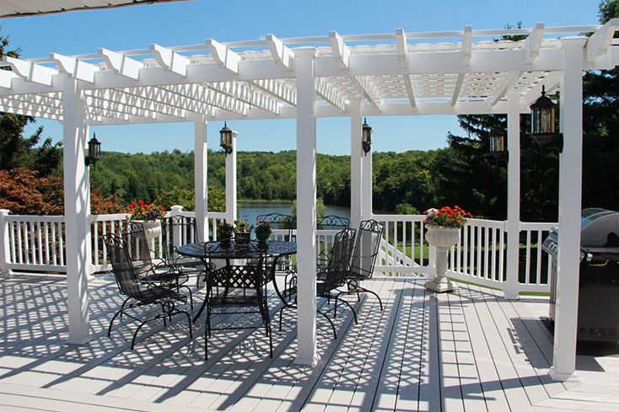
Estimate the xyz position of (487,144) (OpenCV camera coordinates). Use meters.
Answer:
(7.00, -2.42, 18.45)

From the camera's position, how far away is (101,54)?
12.5 feet

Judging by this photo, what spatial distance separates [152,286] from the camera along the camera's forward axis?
5566 millimetres

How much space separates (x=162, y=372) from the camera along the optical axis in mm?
3691

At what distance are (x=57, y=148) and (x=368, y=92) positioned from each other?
42.3 feet

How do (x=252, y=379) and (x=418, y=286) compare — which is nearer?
(x=252, y=379)

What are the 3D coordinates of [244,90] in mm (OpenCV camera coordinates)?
(-811, -1452, 5910)

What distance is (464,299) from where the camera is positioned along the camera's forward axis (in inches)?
237

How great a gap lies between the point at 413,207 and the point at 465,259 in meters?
11.9

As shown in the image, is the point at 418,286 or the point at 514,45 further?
the point at 418,286

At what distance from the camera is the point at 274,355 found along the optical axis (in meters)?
4.04

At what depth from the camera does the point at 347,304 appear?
548cm

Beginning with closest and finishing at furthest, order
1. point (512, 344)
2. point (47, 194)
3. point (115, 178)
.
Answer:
point (512, 344), point (47, 194), point (115, 178)

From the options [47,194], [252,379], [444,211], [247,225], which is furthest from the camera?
[47,194]

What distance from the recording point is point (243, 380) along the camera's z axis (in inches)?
139

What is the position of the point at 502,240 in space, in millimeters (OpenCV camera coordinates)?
(2522, 453, 6156)

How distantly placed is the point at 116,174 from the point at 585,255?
16.4m

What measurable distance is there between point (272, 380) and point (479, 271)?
4012mm

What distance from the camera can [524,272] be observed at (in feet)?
45.6

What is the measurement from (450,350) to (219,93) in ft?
12.7

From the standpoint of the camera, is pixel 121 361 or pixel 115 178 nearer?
pixel 121 361

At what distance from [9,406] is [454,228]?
16.9ft

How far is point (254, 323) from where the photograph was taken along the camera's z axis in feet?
16.4
